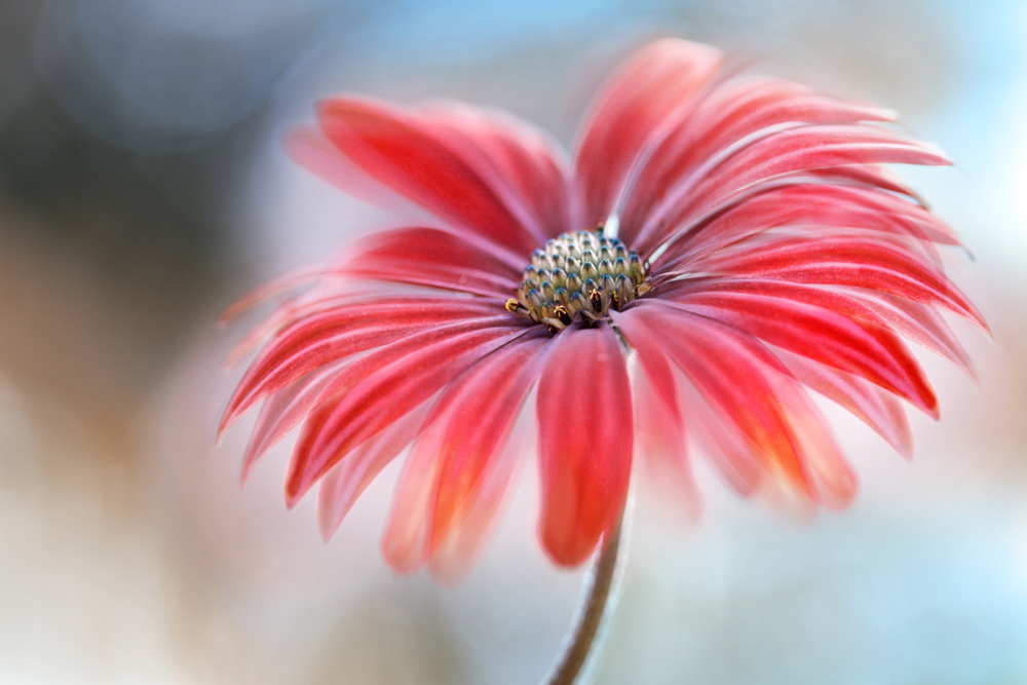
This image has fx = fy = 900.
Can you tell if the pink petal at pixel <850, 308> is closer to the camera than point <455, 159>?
yes
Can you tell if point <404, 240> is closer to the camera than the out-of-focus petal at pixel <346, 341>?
no
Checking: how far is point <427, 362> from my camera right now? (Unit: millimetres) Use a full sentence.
In this image, the depth of point <427, 362> is roughly 77 millimetres.
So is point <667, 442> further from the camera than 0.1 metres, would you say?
no
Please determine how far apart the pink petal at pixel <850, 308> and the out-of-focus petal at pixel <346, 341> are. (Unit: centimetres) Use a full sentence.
The 3D distance between the pink petal at pixel <850, 308> and the out-of-focus petal at pixel <346, 341> comes to 4.2 centimetres.
